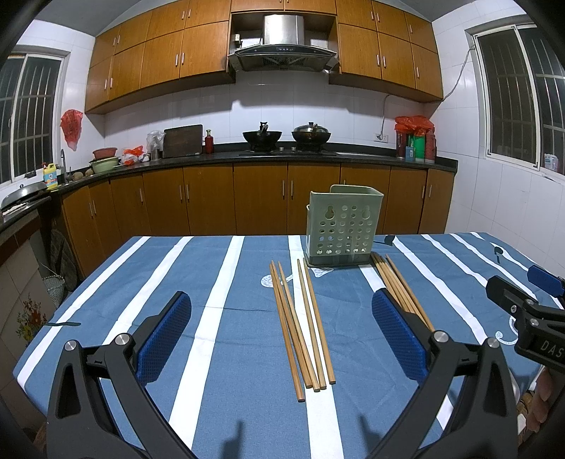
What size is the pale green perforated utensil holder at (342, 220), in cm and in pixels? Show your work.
Physical span ≈ 15.4 cm
Edge pixels: (344, 265), (345, 185)
Span in pixels = √((345 - 344)² + (265 - 185)²) = 80 px
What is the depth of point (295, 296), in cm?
32.2
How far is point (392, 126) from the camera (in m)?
1.853
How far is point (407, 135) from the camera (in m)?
1.752
